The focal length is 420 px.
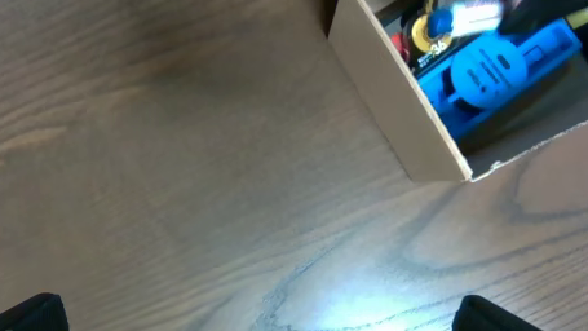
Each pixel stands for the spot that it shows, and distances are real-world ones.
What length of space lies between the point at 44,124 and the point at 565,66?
1.373 feet

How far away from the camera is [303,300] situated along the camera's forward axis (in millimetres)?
328

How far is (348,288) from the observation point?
0.33 meters

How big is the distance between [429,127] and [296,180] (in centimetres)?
12.2

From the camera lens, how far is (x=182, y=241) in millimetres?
327

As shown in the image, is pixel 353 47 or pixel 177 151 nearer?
pixel 353 47

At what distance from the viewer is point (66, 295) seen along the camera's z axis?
32.1 centimetres

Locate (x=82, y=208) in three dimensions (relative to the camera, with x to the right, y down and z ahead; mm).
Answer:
(-172, 35, 326)

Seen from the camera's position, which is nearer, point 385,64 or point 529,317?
point 385,64

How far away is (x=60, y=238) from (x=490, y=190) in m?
0.34

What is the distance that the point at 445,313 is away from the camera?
33.1 cm

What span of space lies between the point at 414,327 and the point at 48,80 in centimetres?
35.5

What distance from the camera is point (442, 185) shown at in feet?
1.11

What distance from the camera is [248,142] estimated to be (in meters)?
0.33

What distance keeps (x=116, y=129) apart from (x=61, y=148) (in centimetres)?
4.9

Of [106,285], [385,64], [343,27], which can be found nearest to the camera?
[385,64]

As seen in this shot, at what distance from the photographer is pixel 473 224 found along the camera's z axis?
33.6 cm

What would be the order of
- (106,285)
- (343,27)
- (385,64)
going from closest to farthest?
(385,64) → (343,27) → (106,285)

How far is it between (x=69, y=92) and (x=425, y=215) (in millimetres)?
304

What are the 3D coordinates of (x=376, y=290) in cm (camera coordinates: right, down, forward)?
(6.3, 9.7, 33.0)

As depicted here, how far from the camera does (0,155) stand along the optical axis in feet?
1.07

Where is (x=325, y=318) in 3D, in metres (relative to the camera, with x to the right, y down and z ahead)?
(0.023, 0.119, 0.328)

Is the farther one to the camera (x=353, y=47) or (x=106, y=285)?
(x=106, y=285)
